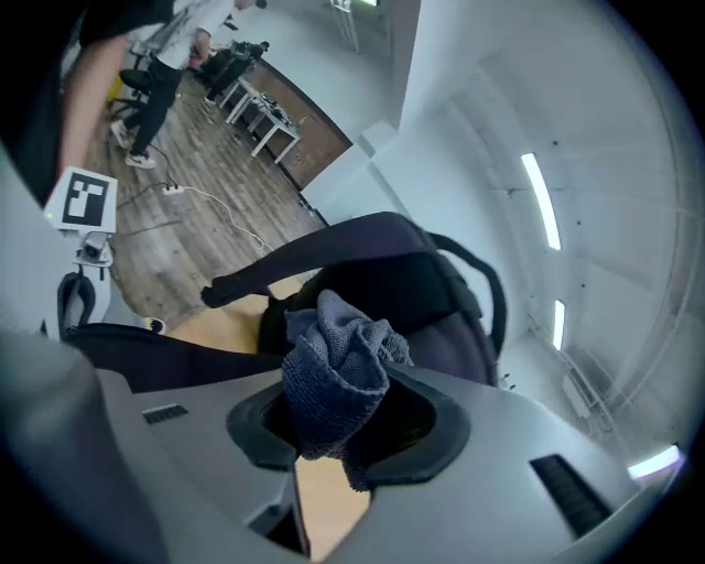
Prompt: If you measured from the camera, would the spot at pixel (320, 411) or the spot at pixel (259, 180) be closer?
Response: spot at pixel (320, 411)

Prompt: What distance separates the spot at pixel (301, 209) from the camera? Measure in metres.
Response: 2.77

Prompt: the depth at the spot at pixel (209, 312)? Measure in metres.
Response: 0.28

